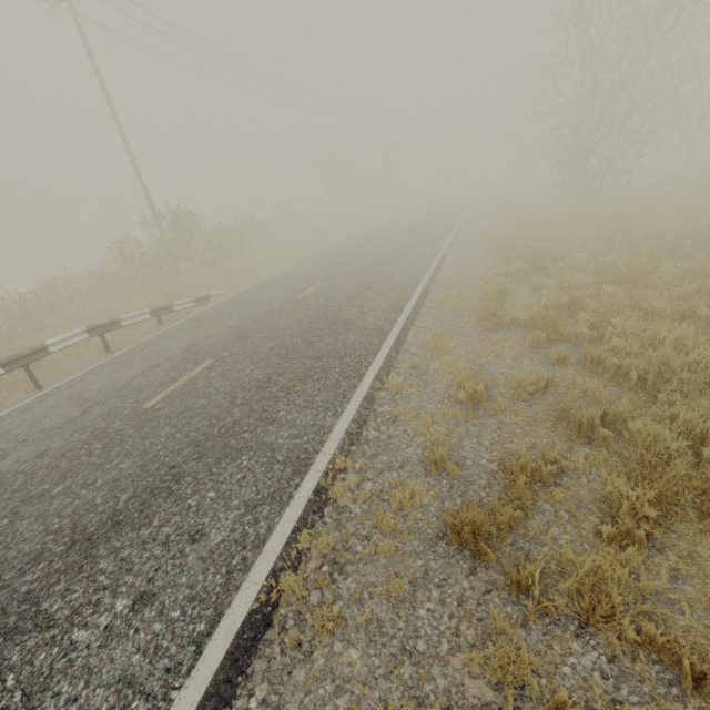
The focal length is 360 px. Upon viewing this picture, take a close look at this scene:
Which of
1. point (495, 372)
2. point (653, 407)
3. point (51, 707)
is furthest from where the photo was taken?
point (495, 372)

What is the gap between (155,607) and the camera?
3.04 m

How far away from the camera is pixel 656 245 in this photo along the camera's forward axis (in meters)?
9.27

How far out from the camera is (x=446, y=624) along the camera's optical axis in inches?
109

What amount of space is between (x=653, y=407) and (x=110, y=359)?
1097 cm

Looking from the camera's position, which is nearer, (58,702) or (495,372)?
(58,702)

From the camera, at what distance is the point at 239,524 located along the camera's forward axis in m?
3.70

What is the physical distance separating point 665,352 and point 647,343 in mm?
916

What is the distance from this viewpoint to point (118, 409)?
6234 millimetres

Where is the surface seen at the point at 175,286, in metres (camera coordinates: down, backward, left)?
(-2.71, -14.12, 7.12)

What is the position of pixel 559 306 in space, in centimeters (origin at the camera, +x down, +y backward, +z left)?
(-102, -752, -433)

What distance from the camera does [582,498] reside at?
3.48 m

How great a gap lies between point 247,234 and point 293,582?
25.5 m

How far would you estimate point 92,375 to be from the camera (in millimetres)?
8133

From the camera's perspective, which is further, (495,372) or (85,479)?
(495,372)

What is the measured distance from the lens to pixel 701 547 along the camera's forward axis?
3.02 metres

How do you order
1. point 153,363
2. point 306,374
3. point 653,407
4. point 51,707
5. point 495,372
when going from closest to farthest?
point 51,707 → point 653,407 → point 495,372 → point 306,374 → point 153,363

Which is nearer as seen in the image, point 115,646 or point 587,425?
point 115,646

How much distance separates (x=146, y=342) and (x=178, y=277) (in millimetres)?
10108

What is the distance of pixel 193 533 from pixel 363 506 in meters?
1.78
